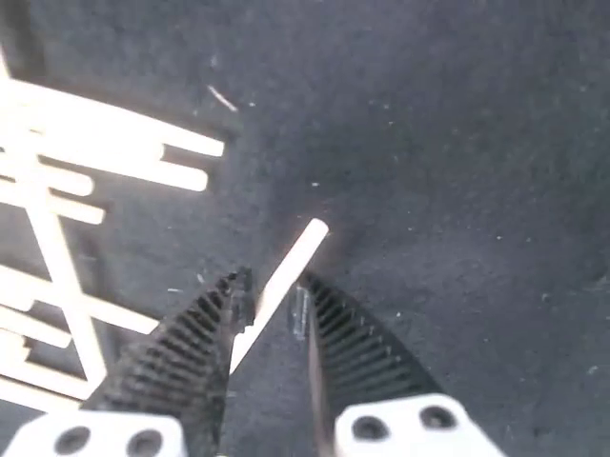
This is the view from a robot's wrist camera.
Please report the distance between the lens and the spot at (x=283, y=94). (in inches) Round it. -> Approx. 5 in
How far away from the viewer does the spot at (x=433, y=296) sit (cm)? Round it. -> Approx. 14 cm
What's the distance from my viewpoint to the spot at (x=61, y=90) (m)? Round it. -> Approx. 0.12 m
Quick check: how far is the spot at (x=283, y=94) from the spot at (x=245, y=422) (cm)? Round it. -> Approx. 12 cm
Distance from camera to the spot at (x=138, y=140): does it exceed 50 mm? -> Yep
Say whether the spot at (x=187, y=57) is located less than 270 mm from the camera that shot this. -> Yep
